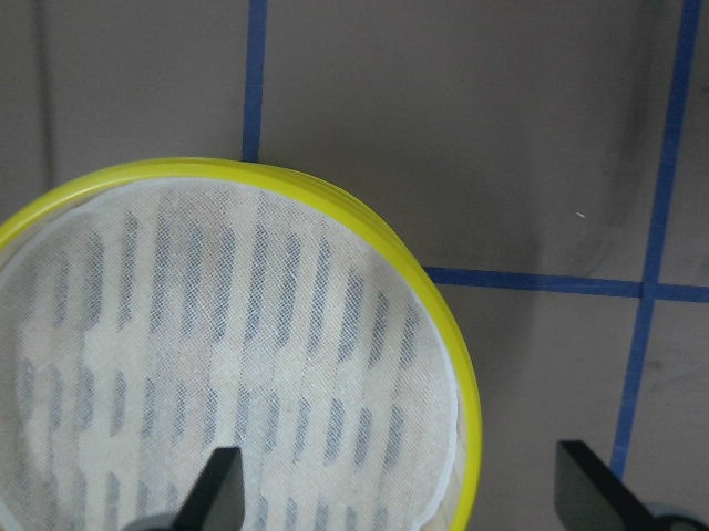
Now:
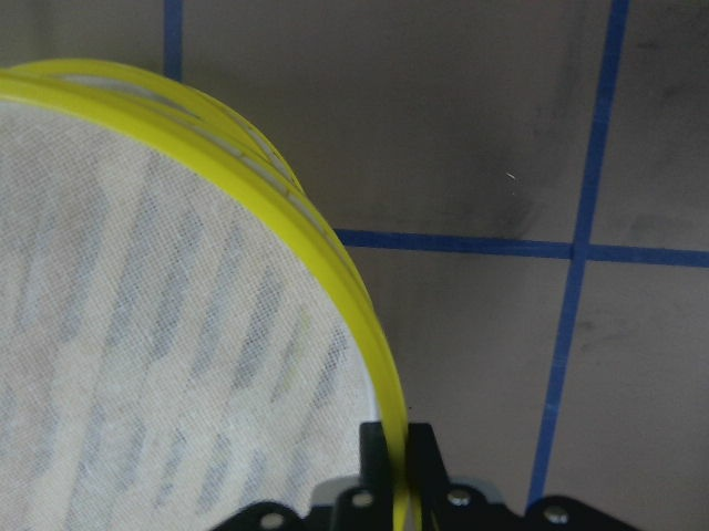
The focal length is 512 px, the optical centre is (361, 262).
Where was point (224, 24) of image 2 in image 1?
[306, 69]
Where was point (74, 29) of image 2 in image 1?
[162, 72]
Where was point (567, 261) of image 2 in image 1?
[636, 300]
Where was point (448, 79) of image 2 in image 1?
[520, 121]
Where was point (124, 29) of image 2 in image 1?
[210, 72]
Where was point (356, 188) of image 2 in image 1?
[428, 226]
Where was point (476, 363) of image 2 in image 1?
[545, 402]
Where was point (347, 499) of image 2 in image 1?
on the gripper
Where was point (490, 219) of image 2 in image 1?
[560, 257]
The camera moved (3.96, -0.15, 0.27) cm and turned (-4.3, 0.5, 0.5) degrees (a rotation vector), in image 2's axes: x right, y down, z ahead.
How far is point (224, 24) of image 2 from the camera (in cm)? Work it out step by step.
Same point in image 1: (306, 69)
Lens distortion: small
Without the rotation = (306, 69) rotated by (4.3, -0.5, -0.5) degrees = (298, 24)
Disparity in x = 298 - 224 = 74 px
Pixels from centre = 298 - 361 = -63 px
Depth = (focal length * move right - pixels from centre * move ahead) / disparity = (512 * 3.96 - (-63) * 0.27) / 74 = (2027.52 - (-17.01)) / 74 = 2044.53 / 74 = 27.6 cm
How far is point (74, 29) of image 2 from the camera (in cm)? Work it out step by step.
Same point in image 1: (162, 72)
Lens distortion: small
Without the rotation = (162, 72) rotated by (4.3, -0.5, -0.5) degrees = (149, 28)
Disparity in x = 149 - 74 = 75 px
Pixels from centre = 149 - 361 = -212 px
Depth = (focal length * move right - pixels from centre * move ahead) / disparity = (512 * 3.96 - (-212) * 0.27) / 75 = (2027.52 - (-57.24)) / 75 = 2084.76 / 75 = 27.8 cm
